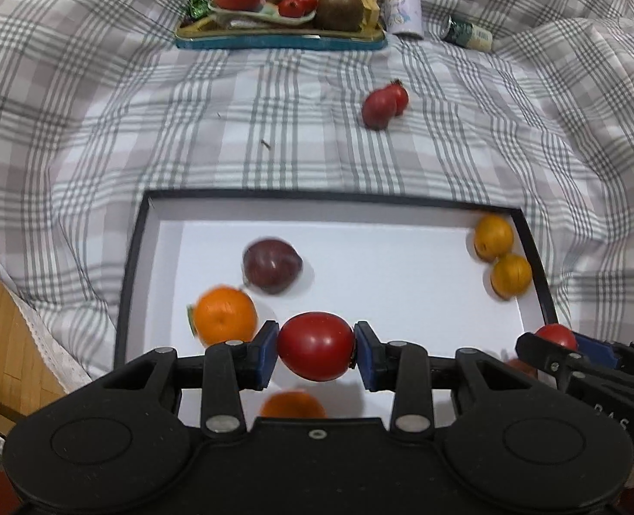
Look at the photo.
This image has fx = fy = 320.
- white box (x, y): (385, 227)
